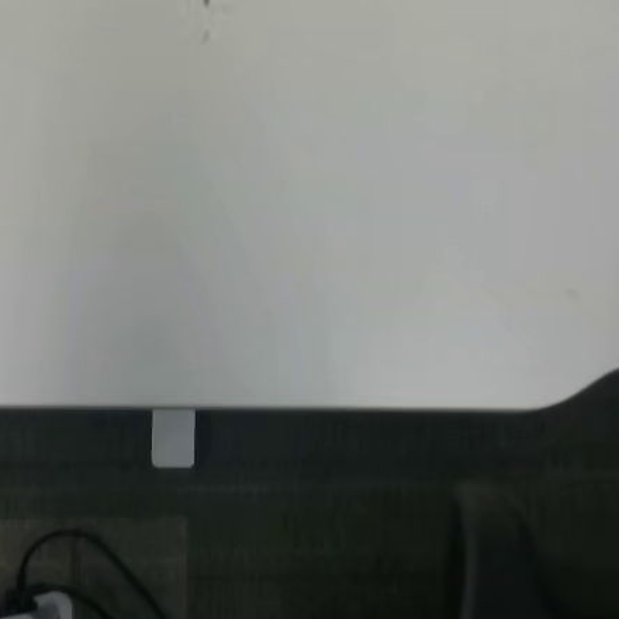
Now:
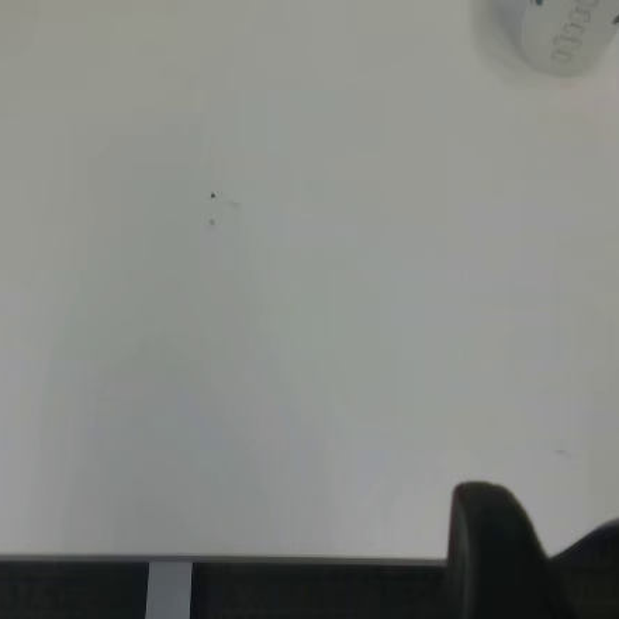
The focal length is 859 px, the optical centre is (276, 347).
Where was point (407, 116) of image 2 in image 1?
out of view
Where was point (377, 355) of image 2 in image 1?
[386, 192]
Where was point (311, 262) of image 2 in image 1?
[316, 83]
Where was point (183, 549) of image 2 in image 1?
[183, 398]
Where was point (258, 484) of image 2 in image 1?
[258, 333]
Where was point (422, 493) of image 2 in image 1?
[427, 341]
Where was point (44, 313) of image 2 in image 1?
[24, 143]
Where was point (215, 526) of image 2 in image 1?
[216, 376]
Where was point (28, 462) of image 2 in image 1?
[20, 309]
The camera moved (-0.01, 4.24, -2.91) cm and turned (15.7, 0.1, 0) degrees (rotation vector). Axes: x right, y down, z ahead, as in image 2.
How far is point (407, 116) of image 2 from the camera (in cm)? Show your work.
In image 1: out of view, so can't triangulate
Depth ≈ 58.9 cm
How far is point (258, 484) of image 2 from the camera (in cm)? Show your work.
In image 1: (258, 333)
Lens distortion: small
With the camera's turn undone = (258, 333) rotated by (-15.7, -0.1, 0) degrees = (256, 573)
Shift in y = 573 - 484 = 89 px
Pixels from centre = 573 - 347 = 226 px
Depth = (focal length * move down - pixels from centre * move ahead) / shift = (859 * 4.24 - 226 * (-2.91)) / 89 = (3642.16 - (-657.66)) / 89 = 4299.82 / 89 = 48.3 cm
